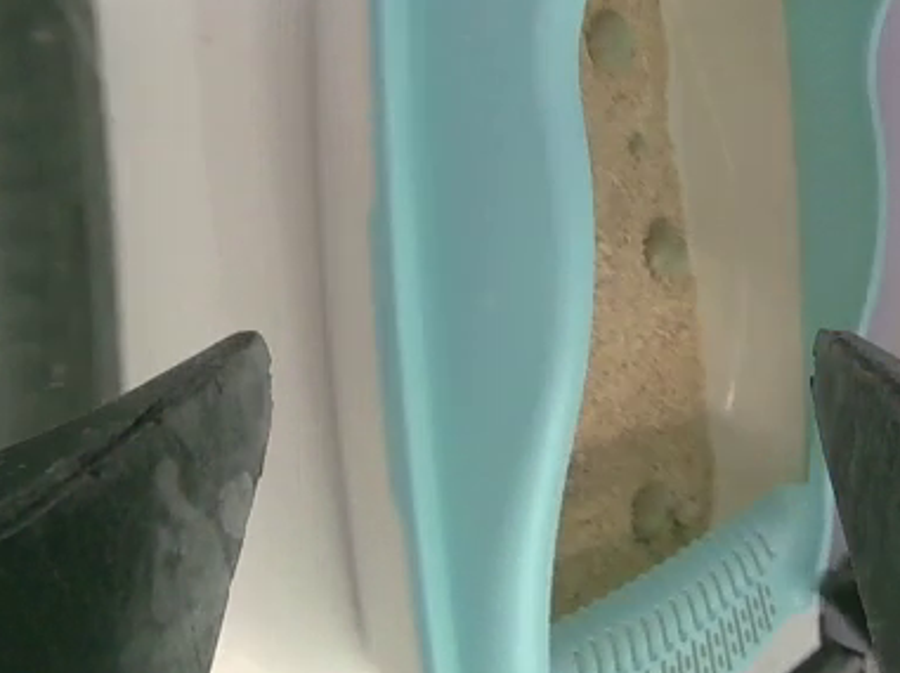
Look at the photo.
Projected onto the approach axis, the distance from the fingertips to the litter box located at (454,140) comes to 17 cm.
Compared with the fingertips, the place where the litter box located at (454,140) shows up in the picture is higher.
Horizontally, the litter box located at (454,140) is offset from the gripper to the left.
